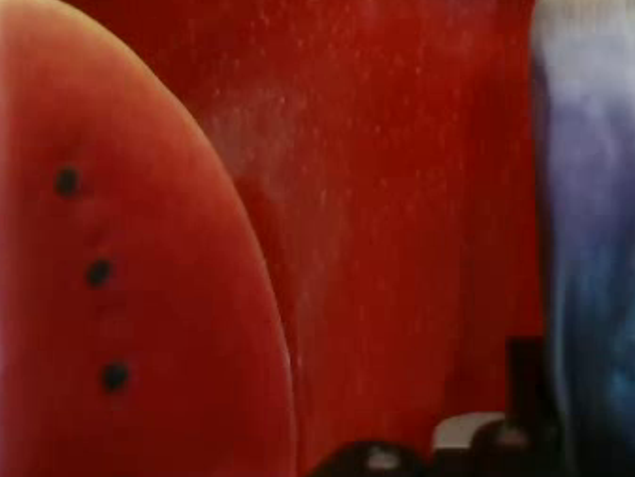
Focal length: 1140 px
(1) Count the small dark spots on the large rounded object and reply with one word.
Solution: Three
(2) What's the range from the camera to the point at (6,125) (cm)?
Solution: 16.5 cm.
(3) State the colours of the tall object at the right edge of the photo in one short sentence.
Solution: It is blue and purple, with a whitish top.
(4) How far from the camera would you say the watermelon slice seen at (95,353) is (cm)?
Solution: 17.6 cm.
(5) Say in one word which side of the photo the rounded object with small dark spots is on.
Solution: Left
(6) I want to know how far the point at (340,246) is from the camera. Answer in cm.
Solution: 23.8 cm.
